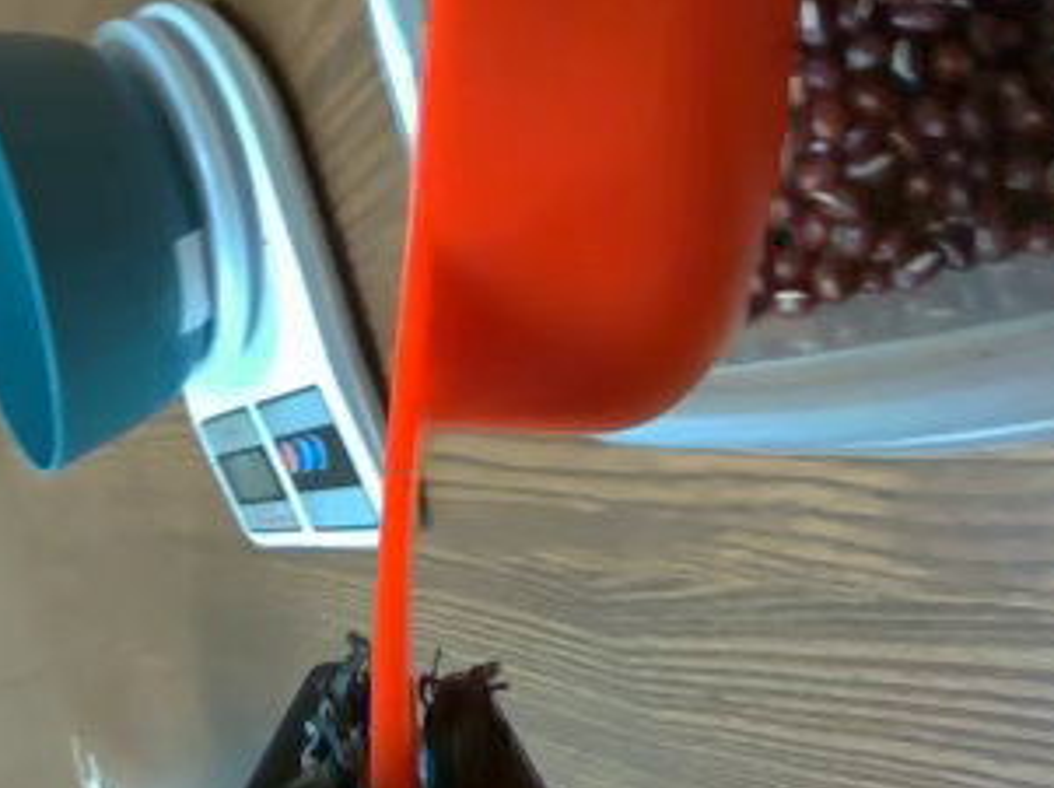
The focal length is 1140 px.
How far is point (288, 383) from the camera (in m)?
0.414
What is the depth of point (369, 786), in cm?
7.1
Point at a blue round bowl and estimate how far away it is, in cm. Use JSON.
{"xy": [64, 204], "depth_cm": 35.2}
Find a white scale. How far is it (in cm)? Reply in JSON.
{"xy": [281, 390], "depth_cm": 42.2}
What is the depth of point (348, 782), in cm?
7.2
